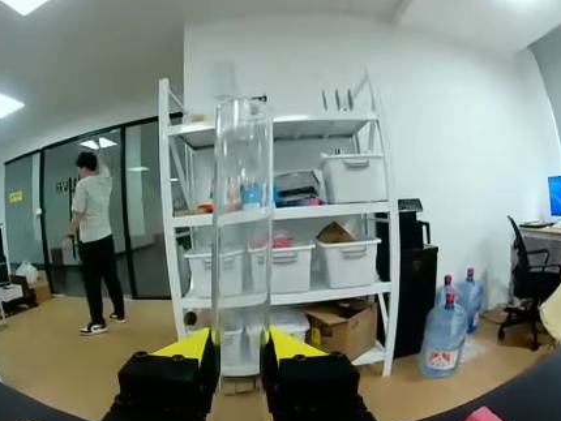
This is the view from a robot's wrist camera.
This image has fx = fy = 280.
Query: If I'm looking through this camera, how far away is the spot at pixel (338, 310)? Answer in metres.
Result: The camera is separated from the spot at pixel (338, 310) by 1.37 metres.
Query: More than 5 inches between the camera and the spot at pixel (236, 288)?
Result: No
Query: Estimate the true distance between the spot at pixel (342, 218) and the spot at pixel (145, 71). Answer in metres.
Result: Going straight from the spot at pixel (342, 218) to the spot at pixel (145, 71) covers 2.64 metres.
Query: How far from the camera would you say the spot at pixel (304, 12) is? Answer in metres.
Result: From where the picture was taken, the spot at pixel (304, 12) is about 1.81 metres away.
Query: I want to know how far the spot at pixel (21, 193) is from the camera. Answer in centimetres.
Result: The z-distance from the camera to the spot at pixel (21, 193) is 299 centimetres.
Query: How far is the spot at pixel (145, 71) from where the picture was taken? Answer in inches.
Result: The distance from the camera to the spot at pixel (145, 71) is 101 inches.
